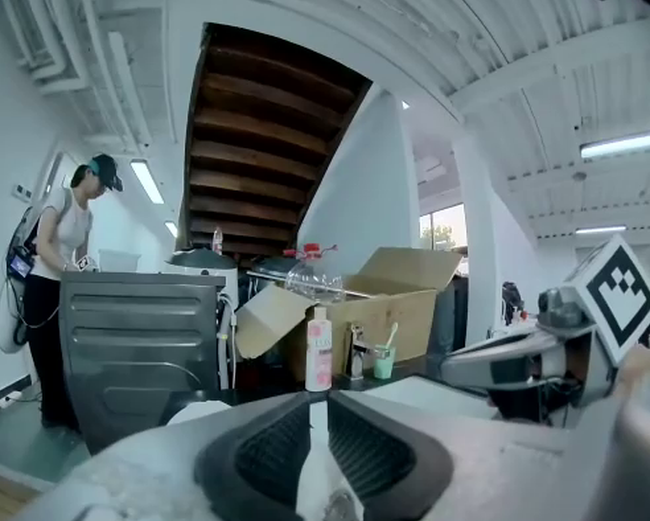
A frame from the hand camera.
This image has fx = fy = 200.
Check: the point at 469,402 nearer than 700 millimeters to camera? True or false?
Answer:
true
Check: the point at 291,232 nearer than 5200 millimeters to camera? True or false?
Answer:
true
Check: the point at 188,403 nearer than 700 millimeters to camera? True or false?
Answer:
true
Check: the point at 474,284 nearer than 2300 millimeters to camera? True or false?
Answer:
true
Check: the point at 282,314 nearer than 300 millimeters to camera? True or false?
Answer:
false
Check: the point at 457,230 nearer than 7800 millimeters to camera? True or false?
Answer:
true
